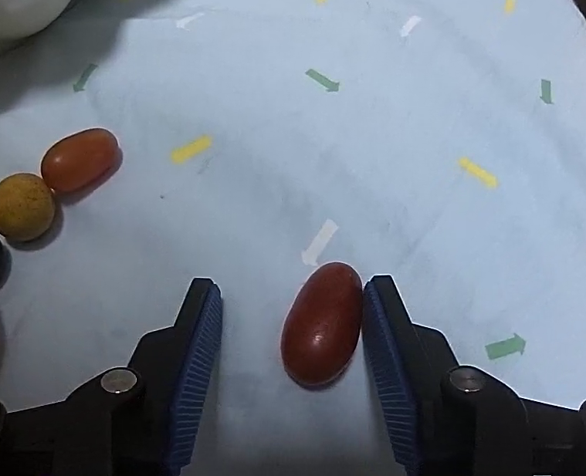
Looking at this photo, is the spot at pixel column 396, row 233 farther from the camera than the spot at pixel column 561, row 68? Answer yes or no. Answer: No
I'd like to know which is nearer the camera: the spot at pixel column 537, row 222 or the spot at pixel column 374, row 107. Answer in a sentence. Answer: The spot at pixel column 537, row 222 is closer.
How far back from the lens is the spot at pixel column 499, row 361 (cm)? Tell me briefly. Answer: Roughly 12.2cm.
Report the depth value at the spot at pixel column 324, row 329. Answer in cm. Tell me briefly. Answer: Around 11.6cm.
